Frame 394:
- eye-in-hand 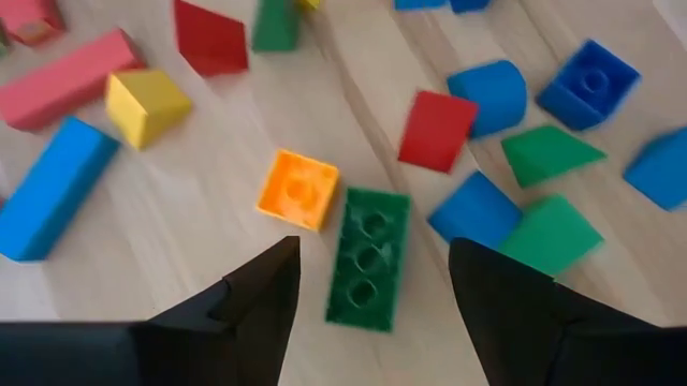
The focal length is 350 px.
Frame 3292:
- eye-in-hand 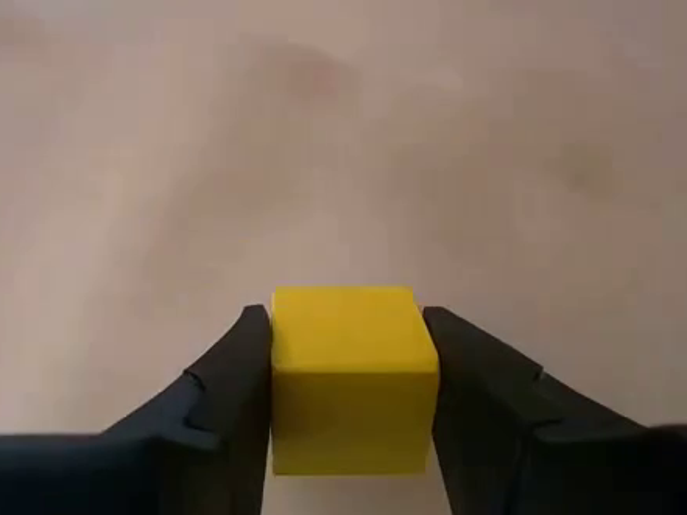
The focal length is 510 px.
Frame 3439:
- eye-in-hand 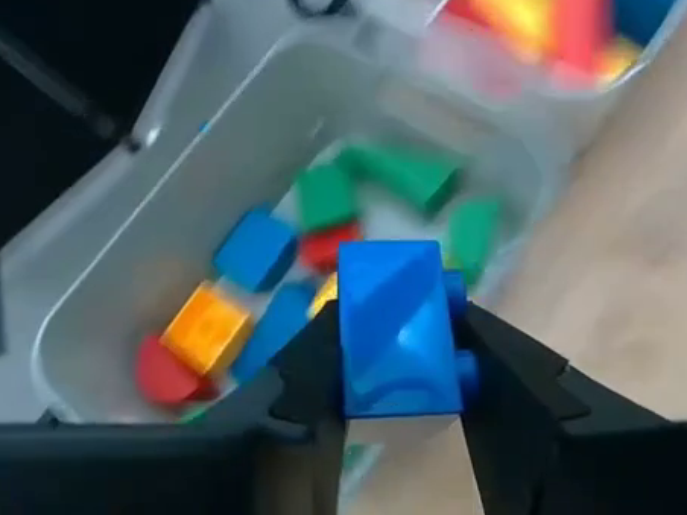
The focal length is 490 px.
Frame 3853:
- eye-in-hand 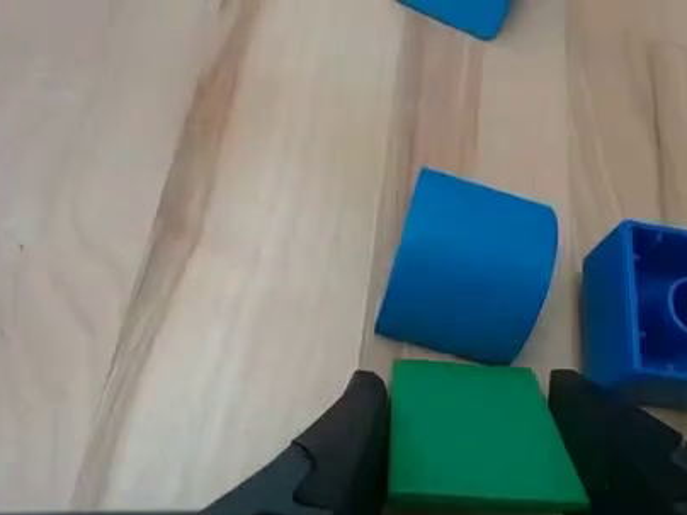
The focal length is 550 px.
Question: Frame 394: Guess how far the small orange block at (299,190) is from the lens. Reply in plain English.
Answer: From where the picture was taken, the small orange block at (299,190) is about 17.4 cm away.

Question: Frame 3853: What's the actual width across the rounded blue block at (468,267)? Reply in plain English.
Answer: A gripper closing on the rounded blue block at (468,267) needs an opening of about 2.8 cm.

